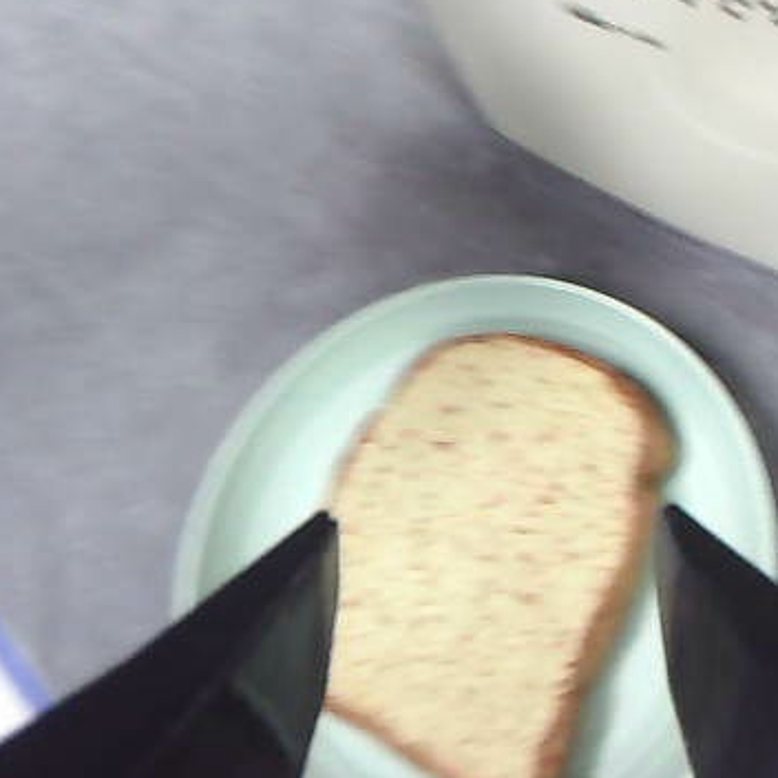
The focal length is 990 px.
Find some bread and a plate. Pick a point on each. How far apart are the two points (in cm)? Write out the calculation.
Bread: pixel (496, 498), depth ≈ 33.2 cm
Plate: pixel (275, 465), depth ≈ 37.3 cm
Gap across the image ≈ 8.3 cm
Depth gap = 37.3 - 33.2 = 4.1 cm
Straight-line distance = √(gap across the image² + depth gap²) = √(8.3² + 4.1²) = 9.3 cm
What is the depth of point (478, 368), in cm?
35.8
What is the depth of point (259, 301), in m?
0.433
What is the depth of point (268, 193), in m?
0.464
